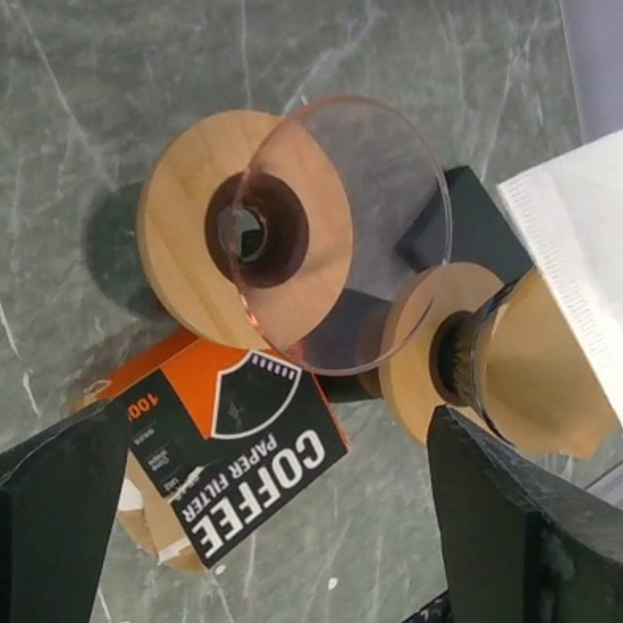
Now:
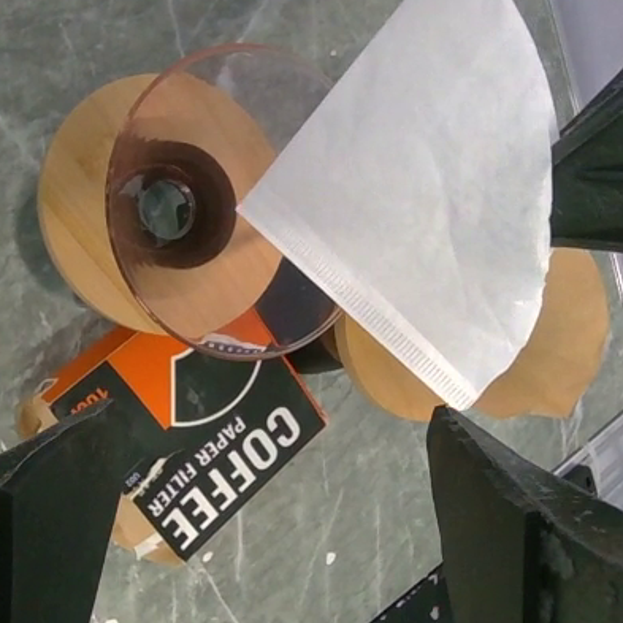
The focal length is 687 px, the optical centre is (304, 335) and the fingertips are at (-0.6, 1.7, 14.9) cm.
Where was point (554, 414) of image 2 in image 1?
[578, 455]
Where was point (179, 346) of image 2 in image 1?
[231, 361]
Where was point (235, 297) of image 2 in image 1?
[301, 318]
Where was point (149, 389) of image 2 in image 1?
[195, 399]
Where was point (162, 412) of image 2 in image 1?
[204, 423]
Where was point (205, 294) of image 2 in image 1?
[276, 312]
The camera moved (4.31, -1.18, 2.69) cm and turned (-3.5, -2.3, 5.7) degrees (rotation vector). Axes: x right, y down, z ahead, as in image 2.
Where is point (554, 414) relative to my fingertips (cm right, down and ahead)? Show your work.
Match in image 1: (578, 455)
Lens distortion: small
With the camera's turn undone = (578, 455) rotated by (3.5, 2.3, -5.7) degrees = (617, 385)
Disparity in x = 617 − 554 = 63 px
Pixels from centre = 617 − 304 = 313 px
Depth = (focal length × move right − pixels from centre × move ahead) / disparity = (687 × 4.31 − 313 × 2.69) / 63 = (2960.97 − 841.97) / 63 = 2119 / 63 = 33.6 cm
Right of the camera = (x − centre x) × depth / focal length = (554 − 304) × 33.6 / 687 = 12.2 cm
Down from the camera = (y − centre y) × depth / focal length = (414 − 335) × 33.6 / 687 = 3.9 cm
From the fingertips = (right, down, depth) − fingertips = (12.2, 3.9, 33.6) − (-0.6, 1.7, 14.9) = (12.8, 2.2, 18.7) cm
If I closed now, would that point be between the fingertips? no
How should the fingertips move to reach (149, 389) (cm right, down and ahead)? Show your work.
Match in image 1: (195, 399)
Lens distortion: small
With the camera's turn undone = (195, 399) rotated by (3.5, 2.3, -5.7) degrees = (228, 366)
Disparity in x = 228 − 149 = 79 px
Pixels from centre = 228 − 304 = -76 px
Depth = (focal length × move right − pixels from centre × move ahead) / disparity = (687 × 4.31 − (-76) × 2.69) / 79 = (2960.97 − (-204.44)) / 79 = 3165.41 / 79 = 40.1 cm
Right of the camera = (x − centre x) × depth / focal length = (149 − 304) × 40.1 / 687 = -9.0 cm
Down from the camera = (y − centre y) × depth / focal length = (389 − 335) × 40.1 / 687 = 3.2 cm
From the fingertips = (right, down, depth) − fingertips = (-9.0, 3.2, 40.1) − (-0.6, 1.7, 14.9) = (-8.4, 1.5, 25.2) cm
If I closed now, would that point be between the fingertips? no
